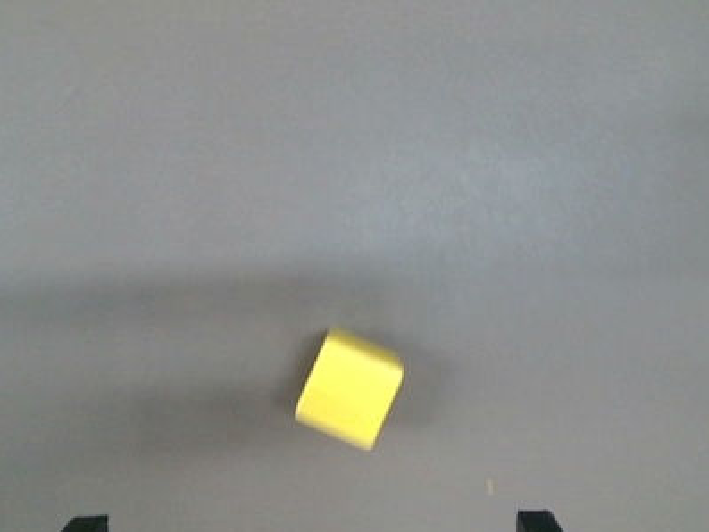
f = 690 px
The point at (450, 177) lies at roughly 17.1 in from the camera.
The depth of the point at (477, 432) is 17.4 in.
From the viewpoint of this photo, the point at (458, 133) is 17.1 in away.
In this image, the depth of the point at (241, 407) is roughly 17.4 in.
